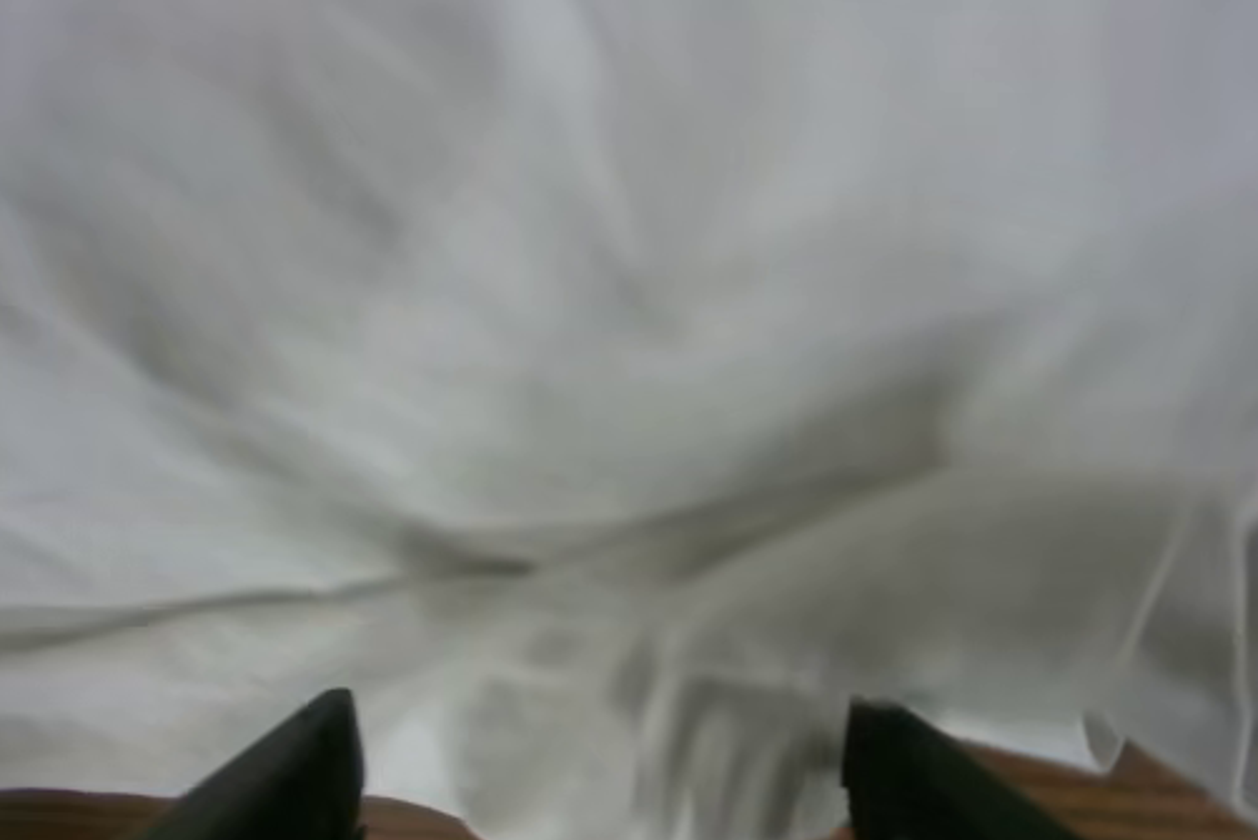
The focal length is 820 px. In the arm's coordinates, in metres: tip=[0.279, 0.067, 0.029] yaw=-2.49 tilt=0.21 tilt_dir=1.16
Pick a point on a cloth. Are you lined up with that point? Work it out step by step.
Cloth: pixel (620, 372)
Where the gripper would land: (667, 530)
Gap right in the image ≈ -0.008 m
Gap up in the image ≈ 0.027 m
Image right, in the arm's axes = (cos(yaw), sin(yaw)) = (cos(-2.49), sin(-2.49)) = (-0.795, -0.606)
Image up, in the arm's axes = (-sin(yaw), cos(yaw)) = (0.606, -0.795)
Move = gap right × image right + gap up × image up = -0.008 × (-0.795, -0.606) + 0.027 × (0.606, -0.795) = (0.023, -0.017) m
Target = tip + move = (0.279, 0.067) + (0.023, -0.017) = (0.302, 0.050) m
Distance to move = √(0.023² + (-0.017)²) = 0.029 m
Lined up (within 0.02 m)? 0.029 ≥ 0.02, so no
